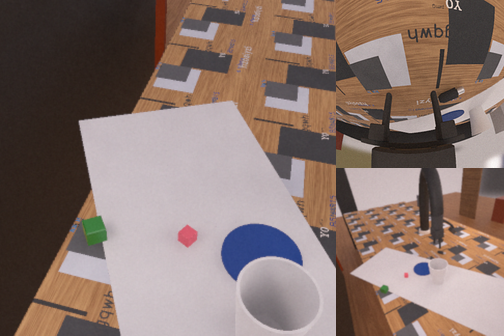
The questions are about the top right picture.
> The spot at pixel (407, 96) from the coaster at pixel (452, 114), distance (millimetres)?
166
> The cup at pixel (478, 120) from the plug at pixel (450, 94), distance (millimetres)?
185
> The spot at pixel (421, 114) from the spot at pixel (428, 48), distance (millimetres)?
172
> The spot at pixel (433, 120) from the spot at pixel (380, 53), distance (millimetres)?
268
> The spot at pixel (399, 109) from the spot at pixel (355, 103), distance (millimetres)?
121
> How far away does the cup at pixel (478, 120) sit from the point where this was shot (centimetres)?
18.7
